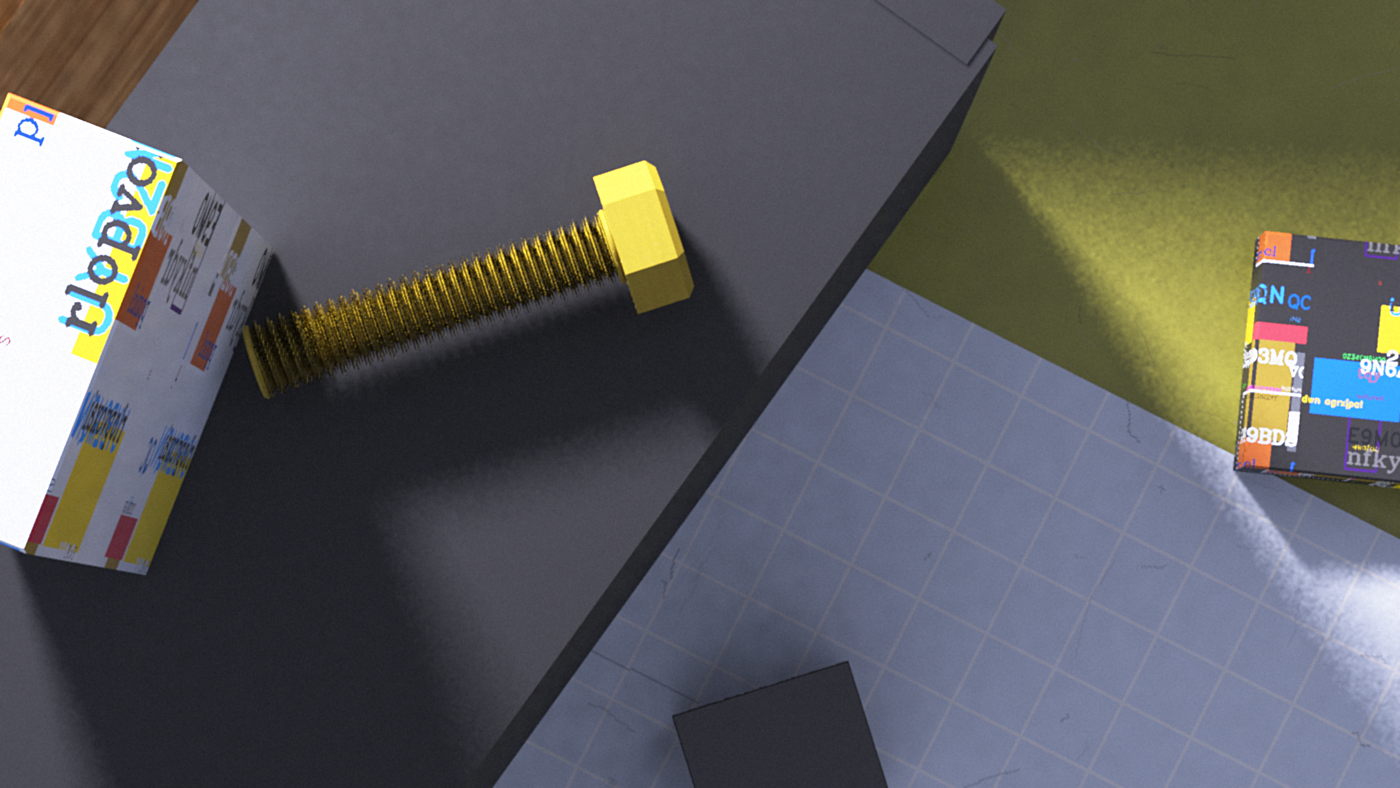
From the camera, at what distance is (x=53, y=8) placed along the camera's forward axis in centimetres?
128.0

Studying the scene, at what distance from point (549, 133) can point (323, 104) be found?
0.190ft

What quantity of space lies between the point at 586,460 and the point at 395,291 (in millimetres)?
66

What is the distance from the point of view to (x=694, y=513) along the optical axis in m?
1.40

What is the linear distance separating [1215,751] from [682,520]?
0.18m

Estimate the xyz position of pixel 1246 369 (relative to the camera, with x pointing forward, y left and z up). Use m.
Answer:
(1.391, -0.165, 0.007)

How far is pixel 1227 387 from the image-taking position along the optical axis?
140.4 cm

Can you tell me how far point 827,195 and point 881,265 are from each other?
239 millimetres

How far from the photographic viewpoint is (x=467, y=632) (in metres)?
1.16

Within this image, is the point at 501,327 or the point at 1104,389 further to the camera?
the point at 1104,389

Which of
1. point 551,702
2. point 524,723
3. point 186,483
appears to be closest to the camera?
point 186,483

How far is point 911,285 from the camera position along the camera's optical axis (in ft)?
4.61

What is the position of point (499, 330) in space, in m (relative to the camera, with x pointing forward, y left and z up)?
(1.167, 0.051, 0.016)

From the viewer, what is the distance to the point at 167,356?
1054mm

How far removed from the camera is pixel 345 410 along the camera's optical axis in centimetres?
116.6

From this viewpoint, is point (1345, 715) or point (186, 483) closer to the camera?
point (186, 483)

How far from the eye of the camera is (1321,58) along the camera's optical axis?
141.0 centimetres
